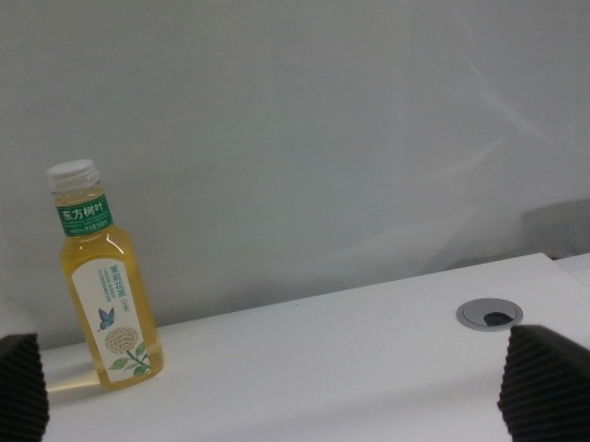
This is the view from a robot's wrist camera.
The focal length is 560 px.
- How far into the scene is the spot at pixel [158, 161], counting from the camera? Use mm.
- Estimated at 574mm.
- How far into the scene is the spot at pixel [574, 65], counting from the camera? Use mm.
- Estimated at 622mm.
- How far into the scene is the spot at pixel [490, 230], counting from the camera? Use mm.
- Estimated at 671mm.
- How far into the scene is the spot at pixel [243, 255], counting from the camera? Use mm.
- Estimated at 627mm.
